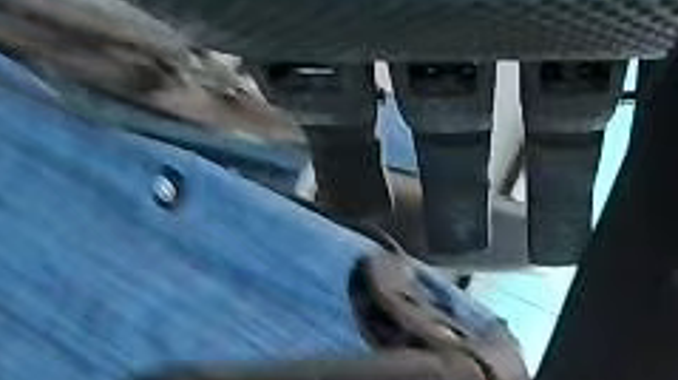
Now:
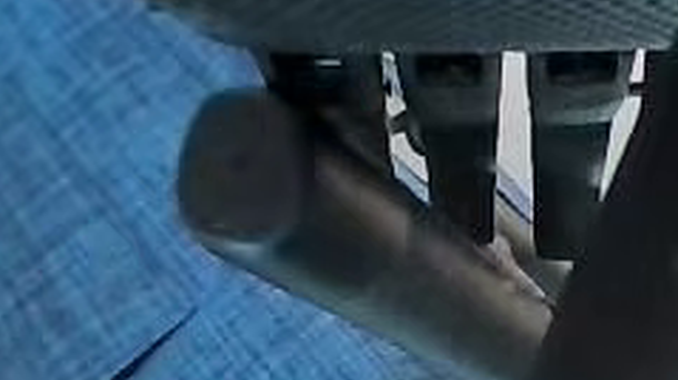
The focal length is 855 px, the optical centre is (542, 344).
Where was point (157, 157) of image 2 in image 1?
[38, 257]
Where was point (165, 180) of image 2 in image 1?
[60, 282]
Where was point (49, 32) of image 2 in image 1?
out of view
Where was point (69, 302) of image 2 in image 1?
out of view
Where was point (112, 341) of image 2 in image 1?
out of view
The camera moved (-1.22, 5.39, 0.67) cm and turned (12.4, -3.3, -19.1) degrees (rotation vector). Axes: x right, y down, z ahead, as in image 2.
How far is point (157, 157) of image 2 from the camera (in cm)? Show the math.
In image 1: (38, 257)
Lens distortion: small
Without the rotation = (38, 257) rotated by (-12.4, 3.3, 19.1) degrees = (133, 294)
Shift in y = 294 - 157 = 137 px
Pixels from centre = 294 - 344 = -50 px
Depth = (focal length × move down - pixels from centre × move ahead) / shift = (855 × 5.39 - (-50) × 0.67) / 137 = (4608.45 - (-33.5)) / 137 = 4641.95 / 137 = 33.9 cm
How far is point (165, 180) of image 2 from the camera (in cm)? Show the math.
In image 1: (60, 282)
Lens distortion: small
Without the rotation = (60, 282) rotated by (-12.4, 3.3, 19.1) degrees = (142, 322)
Shift in y = 322 - 180 = 142 px
Pixels from centre = 322 - 344 = -22 px
Depth = (focal length × move down - pixels from centre × move ahead) / shift = (855 × 5.39 - (-22) × 0.67) / 142 = (4608.45 - (-14.74)) / 142 = 4623.19 / 142 = 32.6 cm
